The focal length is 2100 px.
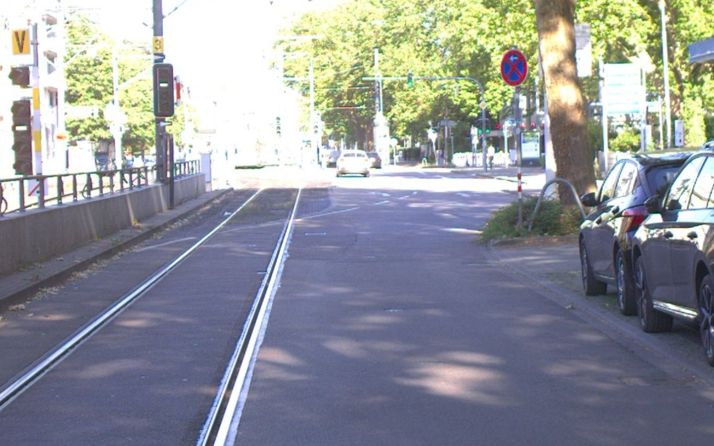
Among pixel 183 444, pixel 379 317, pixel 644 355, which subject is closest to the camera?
pixel 183 444

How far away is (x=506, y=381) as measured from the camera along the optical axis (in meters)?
13.4

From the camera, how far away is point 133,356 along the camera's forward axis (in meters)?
15.0

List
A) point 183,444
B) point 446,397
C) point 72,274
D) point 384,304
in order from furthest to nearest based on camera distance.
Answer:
point 72,274 → point 384,304 → point 446,397 → point 183,444

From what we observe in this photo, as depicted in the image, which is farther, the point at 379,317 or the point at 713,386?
the point at 379,317

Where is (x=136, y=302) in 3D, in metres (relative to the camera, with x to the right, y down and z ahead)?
(-2.19, 0.78, 20.93)

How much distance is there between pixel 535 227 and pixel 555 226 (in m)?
0.32

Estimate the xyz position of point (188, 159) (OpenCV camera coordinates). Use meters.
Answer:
(-4.16, -1.56, 51.66)

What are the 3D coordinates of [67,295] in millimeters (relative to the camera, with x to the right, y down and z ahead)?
(-2968, 739, 21520)

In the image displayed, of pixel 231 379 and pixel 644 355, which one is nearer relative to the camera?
pixel 231 379

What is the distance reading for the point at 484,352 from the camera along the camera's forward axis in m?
15.2

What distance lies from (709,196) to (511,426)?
4781 mm

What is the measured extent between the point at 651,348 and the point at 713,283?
3.17ft

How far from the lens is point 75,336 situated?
1696 centimetres

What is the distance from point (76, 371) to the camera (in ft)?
46.4

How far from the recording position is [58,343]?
16.3 meters

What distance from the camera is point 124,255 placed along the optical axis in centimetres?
2864

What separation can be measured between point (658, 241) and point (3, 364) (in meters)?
5.56

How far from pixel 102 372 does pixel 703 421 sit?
4563 millimetres

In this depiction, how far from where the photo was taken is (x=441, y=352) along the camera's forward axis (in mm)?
15285

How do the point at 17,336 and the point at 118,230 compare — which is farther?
the point at 118,230

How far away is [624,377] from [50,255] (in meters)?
13.7

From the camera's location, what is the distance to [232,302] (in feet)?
66.4
